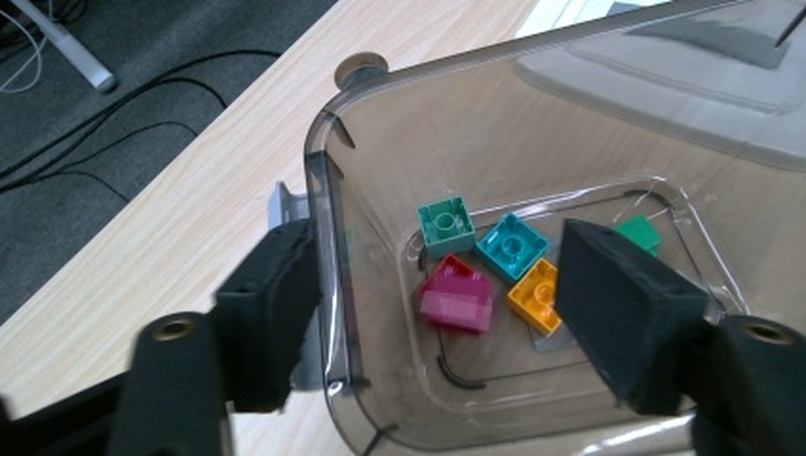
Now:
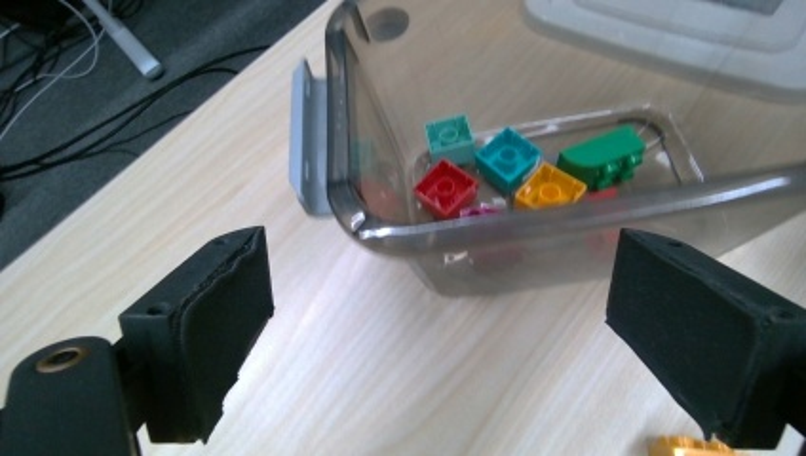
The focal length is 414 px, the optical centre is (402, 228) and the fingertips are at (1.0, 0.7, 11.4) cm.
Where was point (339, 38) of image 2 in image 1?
[320, 159]
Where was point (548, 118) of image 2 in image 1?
[549, 192]
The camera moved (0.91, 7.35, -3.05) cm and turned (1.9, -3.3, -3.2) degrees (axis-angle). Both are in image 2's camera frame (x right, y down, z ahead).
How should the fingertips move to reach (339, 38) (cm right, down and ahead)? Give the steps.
In image 1: (320, 159)
Lens distortion: small
Corrected for the turn = (320, 159) rotated by (-1.9, 3.3, 3.2) degrees = (348, 170)
Parallax in y = 170 - 38 = 132 px
Pixels from centre = 170 - 228 = -58 px
Depth = (focal length * move down - pixels from centre * move ahead) / parallax = (414 * 7.35 - (-58) * (-3.05)) / 132 = (3042.9 - 176.9) / 132 = 2866 / 132 = 21.7 cm
Right of the camera = (x - centre x) * depth / focal length = (339 - 402) * 21.7 / 414 = -3.3 cm
Down from the camera = (y - centre y) * depth / focal length = (38 - 228) * 21.7 / 414 = -10.0 cm
Offset = (right, down, depth) - fingertips = (-3.3, -10.0, 21.7) - (1.0, 0.7, 11.4) = (-4.3, -10.7, 10.3) cm
Would closing now pinch that exact spot? no
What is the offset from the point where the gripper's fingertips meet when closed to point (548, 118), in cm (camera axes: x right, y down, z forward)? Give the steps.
In image 1: (549, 192)
Lens distortion: small
Corrected for the turn = (549, 192) rotated by (-1.9, 3.3, 3.2) degrees = (578, 214)
Parallax in y = 214 - 118 = 96 px
Pixels from centre = 214 - 228 = -14 px
Depth = (focal length * move down - pixels from centre * move ahead) / parallax = (414 * 7.35 - (-14) * (-3.05)) / 96 = (3042.9 - 42.7) / 96 = 3000.2 / 96 = 31.3 cm
Right of the camera = (x - centre x) * depth / focal length = (548 - 402) * 31.3 / 414 = 11.0 cm
Down from the camera = (y - centre y) * depth / focal length = (118 - 228) * 31.3 / 414 = -8.3 cm
Offset = (right, down, depth) - fingertips = (11.0, -8.3, 31.3) - (1.0, 0.7, 11.4) = (10.0, -9.0, 19.9) cm
Would closing now pinch that exact spot? no
